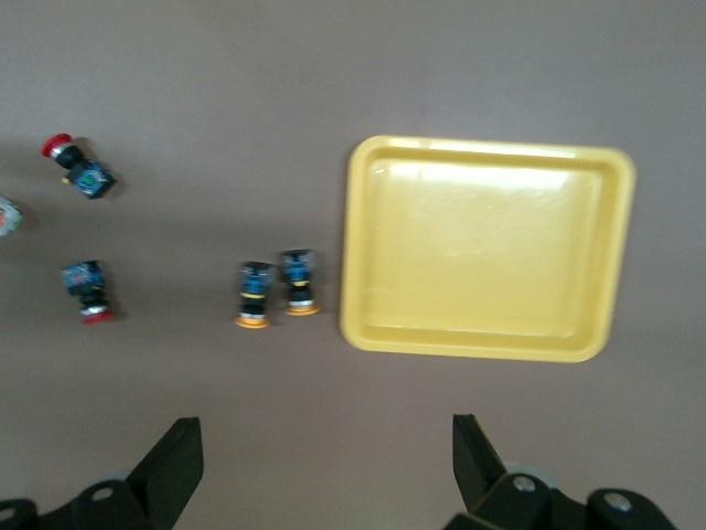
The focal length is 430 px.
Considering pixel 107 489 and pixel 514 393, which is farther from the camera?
pixel 514 393

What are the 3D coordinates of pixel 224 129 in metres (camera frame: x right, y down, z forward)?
(-0.161, -0.169, 0.524)

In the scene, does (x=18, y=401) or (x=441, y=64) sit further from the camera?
(x=18, y=401)

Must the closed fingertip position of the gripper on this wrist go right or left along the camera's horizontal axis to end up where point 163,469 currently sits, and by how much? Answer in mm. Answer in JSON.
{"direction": "left", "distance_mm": 43}

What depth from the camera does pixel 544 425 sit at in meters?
0.583

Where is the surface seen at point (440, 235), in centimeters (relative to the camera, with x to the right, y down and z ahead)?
(10.7, -3.9, 53.9)

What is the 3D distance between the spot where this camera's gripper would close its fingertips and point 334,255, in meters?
0.393

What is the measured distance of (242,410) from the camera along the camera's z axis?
0.594 meters

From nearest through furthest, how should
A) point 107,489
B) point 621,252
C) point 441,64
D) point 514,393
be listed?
1. point 107,489
2. point 441,64
3. point 621,252
4. point 514,393

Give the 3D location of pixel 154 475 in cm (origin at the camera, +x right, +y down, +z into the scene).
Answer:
(-5.4, 5.7, 11.5)

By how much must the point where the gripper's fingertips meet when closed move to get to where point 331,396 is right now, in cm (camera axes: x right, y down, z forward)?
(-2.2, 11.9, 42.2)

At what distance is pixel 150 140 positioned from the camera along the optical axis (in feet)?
1.734

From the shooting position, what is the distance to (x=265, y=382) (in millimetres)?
585

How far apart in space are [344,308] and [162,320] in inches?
9.87

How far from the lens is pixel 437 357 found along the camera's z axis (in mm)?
570

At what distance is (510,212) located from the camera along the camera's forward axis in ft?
1.742

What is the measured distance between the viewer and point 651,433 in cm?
58.0

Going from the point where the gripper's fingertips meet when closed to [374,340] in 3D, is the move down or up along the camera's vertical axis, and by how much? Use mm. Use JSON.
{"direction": "down", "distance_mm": 33}

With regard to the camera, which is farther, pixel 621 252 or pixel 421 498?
pixel 421 498

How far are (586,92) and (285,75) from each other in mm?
359

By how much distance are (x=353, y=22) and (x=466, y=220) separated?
0.270 m

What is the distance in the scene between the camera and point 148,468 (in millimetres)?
115

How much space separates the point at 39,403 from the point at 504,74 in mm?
760

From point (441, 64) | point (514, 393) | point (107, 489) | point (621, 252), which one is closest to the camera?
point (107, 489)

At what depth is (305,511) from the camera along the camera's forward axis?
62.0cm

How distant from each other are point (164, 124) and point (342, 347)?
1.184 feet

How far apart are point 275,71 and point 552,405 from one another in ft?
1.845
